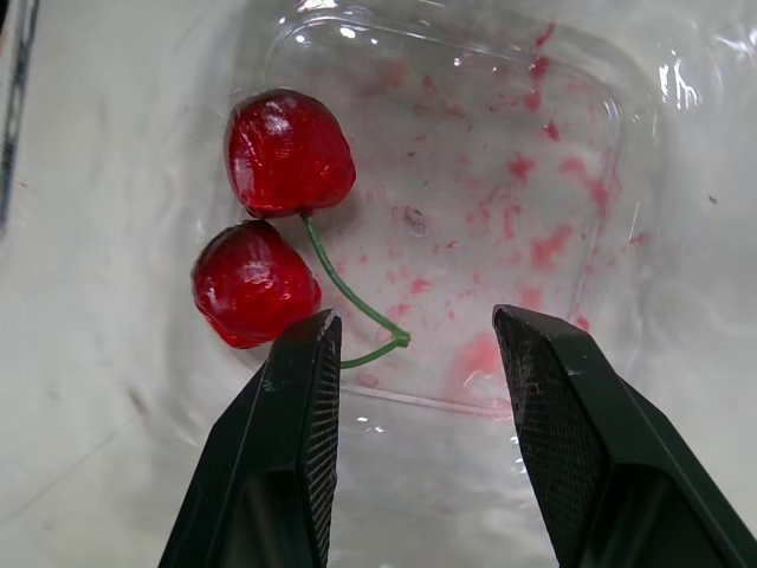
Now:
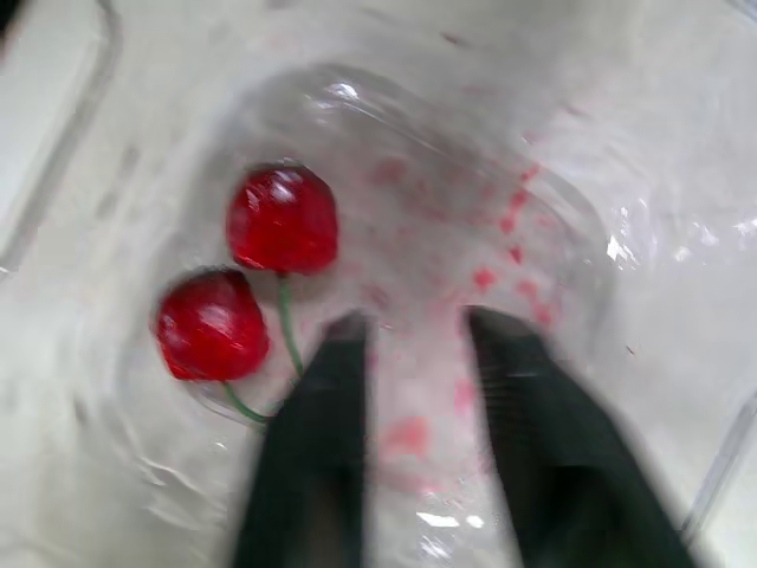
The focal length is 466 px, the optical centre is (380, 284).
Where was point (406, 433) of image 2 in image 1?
[477, 356]
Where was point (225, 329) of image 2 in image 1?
moved
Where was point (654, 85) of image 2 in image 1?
out of view
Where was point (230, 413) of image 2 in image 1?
hidden
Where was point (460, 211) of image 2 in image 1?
[477, 99]
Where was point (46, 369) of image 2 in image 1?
[97, 367]
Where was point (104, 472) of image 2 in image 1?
[177, 459]
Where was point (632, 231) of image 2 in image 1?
[681, 69]
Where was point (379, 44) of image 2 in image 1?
out of view
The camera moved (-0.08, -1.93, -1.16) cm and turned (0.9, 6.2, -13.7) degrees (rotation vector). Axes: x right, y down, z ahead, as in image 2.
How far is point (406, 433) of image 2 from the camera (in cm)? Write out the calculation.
Match in image 1: (477, 356)
Lens distortion: small
Without the rotation = (477, 356) rotated by (-0.9, -6.2, 13.7) degrees = (406, 377)
Shift in y = 377 − 433 = -56 px
Pixels from centre = 377 − 284 = 93 px
Depth = (focal length × move down − pixels from centre × move ahead) / shift = (466 × (-1.93) − 93 × (-1.16)) / (-56) = (-899.38 − (-107.88)) / (-56) = -791.5 / (-56) = 14.1 cm
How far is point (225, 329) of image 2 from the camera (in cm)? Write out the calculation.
Match in image 1: it moved, so can't triangulate
Estimated depth ≈ 11.3 cm
